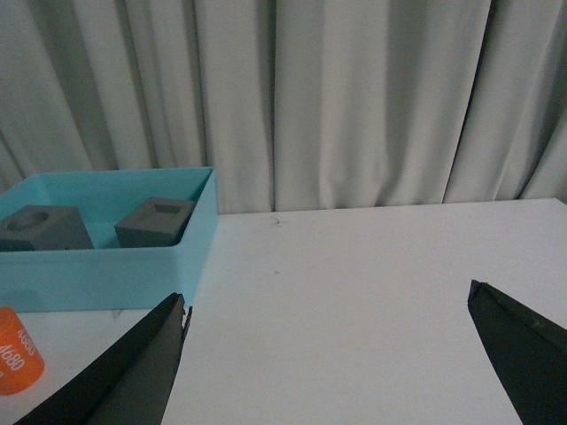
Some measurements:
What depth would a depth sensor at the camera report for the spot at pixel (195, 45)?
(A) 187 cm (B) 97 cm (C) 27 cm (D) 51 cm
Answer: D
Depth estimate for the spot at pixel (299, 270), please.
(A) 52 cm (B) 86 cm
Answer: A
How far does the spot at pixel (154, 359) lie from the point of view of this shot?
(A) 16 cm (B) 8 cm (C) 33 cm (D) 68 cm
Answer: B
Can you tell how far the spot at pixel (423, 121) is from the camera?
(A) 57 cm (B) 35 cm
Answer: A
